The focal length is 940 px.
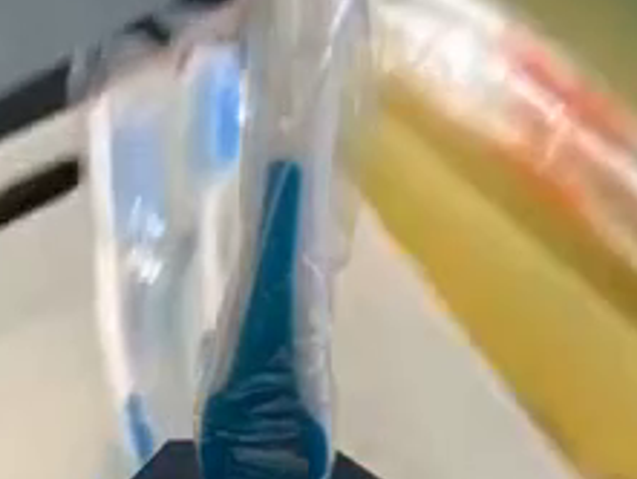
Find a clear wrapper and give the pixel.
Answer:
[255,341]

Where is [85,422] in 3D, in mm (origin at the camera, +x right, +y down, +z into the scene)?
(-66, 52, 254)

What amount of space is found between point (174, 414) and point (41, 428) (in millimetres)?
67

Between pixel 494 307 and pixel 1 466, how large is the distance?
0.14 meters

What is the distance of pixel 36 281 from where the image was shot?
25.1 cm

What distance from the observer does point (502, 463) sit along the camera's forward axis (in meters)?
0.21

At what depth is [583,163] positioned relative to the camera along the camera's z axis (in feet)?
0.91

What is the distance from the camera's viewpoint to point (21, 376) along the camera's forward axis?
0.26m

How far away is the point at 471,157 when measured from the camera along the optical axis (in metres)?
0.28

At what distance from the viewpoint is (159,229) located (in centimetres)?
20.2

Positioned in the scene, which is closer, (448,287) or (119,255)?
(119,255)

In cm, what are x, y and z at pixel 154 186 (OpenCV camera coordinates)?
(-3.7, -1.2, 20.5)

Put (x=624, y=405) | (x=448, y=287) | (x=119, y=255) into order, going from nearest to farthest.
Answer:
(x=119, y=255)
(x=624, y=405)
(x=448, y=287)

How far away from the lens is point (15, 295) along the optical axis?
250 mm

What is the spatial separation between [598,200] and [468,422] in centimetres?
9.8

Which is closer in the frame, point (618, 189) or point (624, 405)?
point (624, 405)

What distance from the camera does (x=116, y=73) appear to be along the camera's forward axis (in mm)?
213

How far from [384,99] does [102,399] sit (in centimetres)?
11.3
